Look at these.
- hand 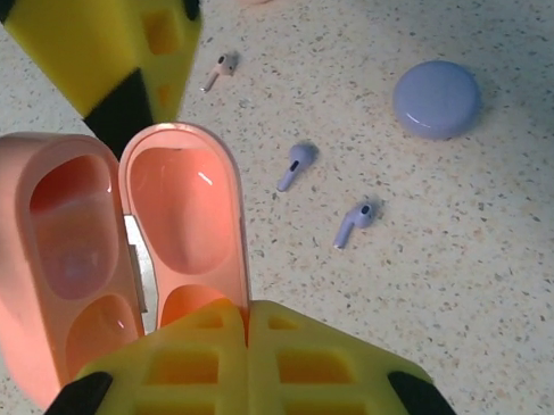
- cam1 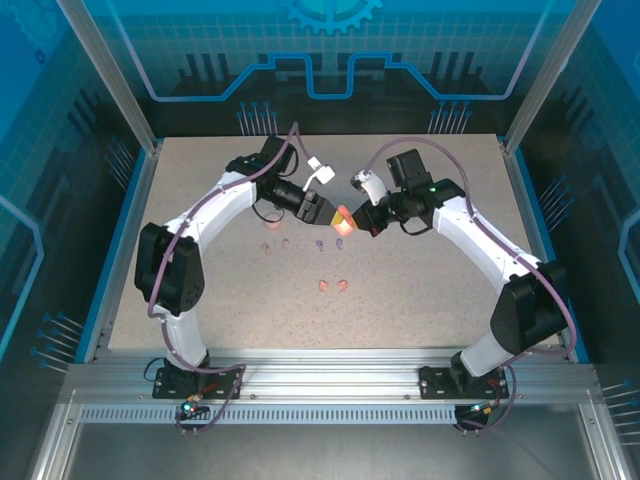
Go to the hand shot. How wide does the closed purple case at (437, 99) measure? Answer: 0.049m
